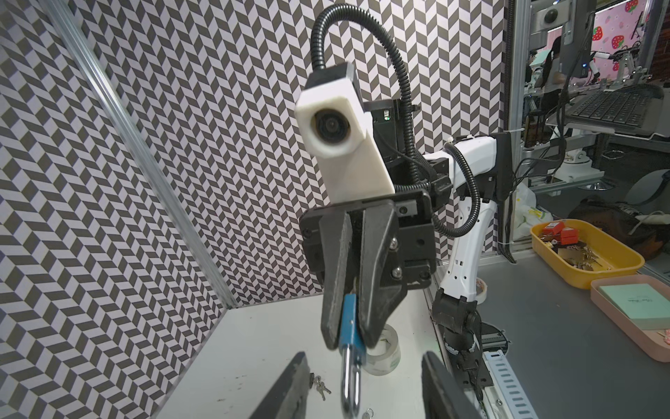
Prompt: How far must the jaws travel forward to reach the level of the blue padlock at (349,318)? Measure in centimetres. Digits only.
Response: 2.2

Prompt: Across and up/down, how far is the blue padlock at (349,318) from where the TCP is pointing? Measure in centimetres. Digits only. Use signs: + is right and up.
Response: (-0.5, 0.1)

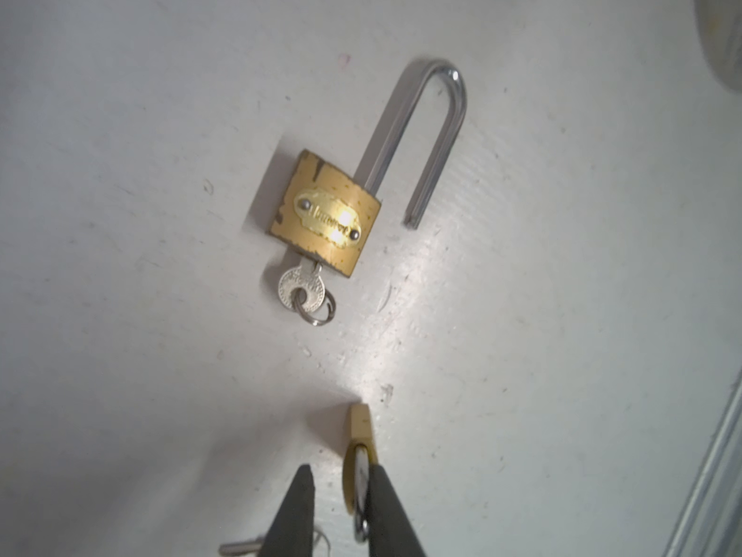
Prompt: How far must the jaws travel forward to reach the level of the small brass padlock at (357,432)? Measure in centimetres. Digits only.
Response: 1.2

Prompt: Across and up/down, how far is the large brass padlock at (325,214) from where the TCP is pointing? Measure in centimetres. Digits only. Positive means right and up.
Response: (-0.2, 6.7)

